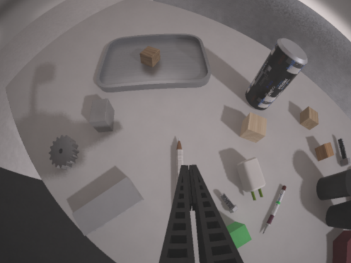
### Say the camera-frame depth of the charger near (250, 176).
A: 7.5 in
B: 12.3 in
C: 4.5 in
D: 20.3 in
A

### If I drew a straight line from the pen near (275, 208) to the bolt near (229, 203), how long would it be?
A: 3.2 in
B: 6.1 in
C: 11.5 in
A

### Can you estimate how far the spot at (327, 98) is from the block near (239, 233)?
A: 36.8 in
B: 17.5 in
B

